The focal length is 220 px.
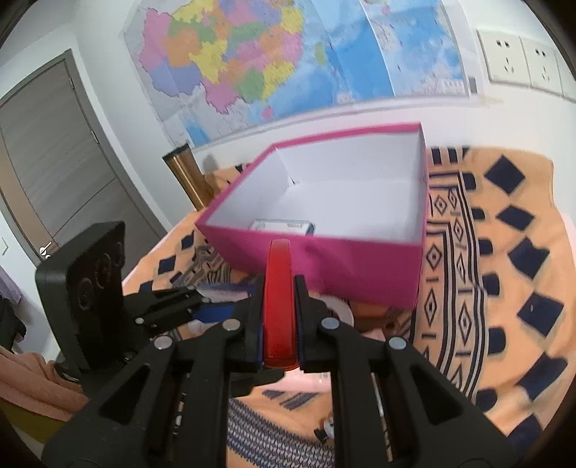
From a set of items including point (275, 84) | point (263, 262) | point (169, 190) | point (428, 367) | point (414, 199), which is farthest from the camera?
point (169, 190)

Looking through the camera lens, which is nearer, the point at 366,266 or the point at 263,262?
the point at 366,266

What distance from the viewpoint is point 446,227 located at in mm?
240

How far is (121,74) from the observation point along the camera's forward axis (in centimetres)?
61.9

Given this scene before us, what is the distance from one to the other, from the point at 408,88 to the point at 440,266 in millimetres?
272

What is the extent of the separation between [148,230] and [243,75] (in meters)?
1.34

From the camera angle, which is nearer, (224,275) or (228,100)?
(224,275)

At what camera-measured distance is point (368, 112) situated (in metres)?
0.33

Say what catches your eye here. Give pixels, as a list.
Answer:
- small pale packet [282, 227]

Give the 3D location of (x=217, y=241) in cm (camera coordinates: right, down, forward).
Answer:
(-8.7, 2.1, 30.3)

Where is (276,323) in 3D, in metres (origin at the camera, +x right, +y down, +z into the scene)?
(-0.001, 0.042, 0.088)

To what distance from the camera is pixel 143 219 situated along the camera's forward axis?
1.34 metres

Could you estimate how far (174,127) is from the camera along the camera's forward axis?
0.68 m

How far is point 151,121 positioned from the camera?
0.74 m

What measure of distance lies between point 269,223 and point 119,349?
0.994ft

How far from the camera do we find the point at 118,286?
0.13 m

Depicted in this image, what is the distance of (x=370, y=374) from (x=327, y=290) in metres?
0.19

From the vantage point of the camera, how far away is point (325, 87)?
339mm
